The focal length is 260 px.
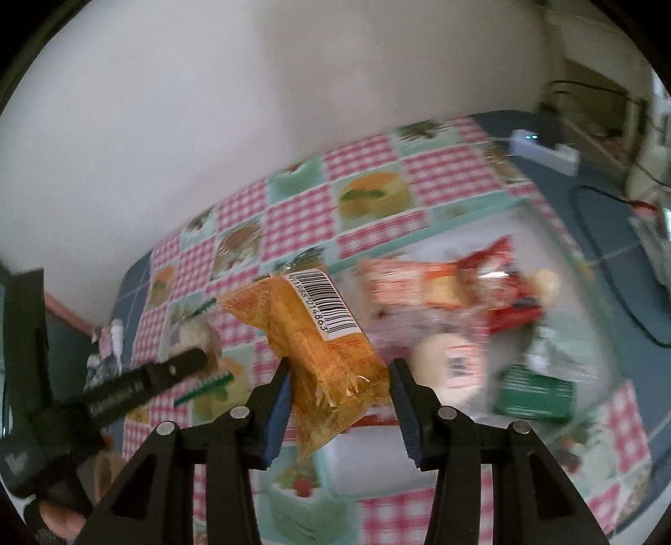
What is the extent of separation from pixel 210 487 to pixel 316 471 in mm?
201

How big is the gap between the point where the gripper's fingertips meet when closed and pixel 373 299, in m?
0.082

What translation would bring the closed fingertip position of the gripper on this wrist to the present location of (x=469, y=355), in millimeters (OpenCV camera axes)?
(87, 5, 29)

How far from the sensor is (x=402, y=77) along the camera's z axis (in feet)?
1.087

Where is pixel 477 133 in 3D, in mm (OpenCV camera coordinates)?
(236, -278, 333)

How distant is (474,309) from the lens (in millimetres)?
185

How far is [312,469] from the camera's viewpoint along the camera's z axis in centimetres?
20.7

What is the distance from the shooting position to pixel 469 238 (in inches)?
10.19

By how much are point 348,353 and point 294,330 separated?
0.086 ft

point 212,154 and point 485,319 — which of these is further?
point 212,154

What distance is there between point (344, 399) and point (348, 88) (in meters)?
0.485

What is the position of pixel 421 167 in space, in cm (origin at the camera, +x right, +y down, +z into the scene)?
(12.3, -19.5, 34.4)

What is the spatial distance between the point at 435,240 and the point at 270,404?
0.245 meters

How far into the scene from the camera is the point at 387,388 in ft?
0.376

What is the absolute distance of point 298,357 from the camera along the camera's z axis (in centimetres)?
11.1

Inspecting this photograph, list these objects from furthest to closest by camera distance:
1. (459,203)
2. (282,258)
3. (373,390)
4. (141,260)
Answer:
(141,260) → (282,258) → (459,203) → (373,390)

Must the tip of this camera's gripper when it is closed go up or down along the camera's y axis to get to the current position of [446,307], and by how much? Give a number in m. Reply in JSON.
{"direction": "up", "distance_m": 0.027}

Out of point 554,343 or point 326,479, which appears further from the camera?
point 326,479

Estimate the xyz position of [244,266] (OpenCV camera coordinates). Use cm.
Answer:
(-14.9, -4.5, 38.3)

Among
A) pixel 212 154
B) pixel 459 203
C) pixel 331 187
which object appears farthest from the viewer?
pixel 212 154

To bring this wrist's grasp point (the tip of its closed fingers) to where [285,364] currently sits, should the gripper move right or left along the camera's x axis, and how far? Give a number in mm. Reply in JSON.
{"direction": "left", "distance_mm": 25}

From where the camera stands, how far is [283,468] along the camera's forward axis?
21.6 cm

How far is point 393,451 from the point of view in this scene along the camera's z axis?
0.190m

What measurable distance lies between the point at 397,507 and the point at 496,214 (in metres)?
0.310

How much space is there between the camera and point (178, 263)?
0.485 metres

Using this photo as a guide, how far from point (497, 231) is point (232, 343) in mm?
357

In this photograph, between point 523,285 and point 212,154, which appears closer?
point 523,285
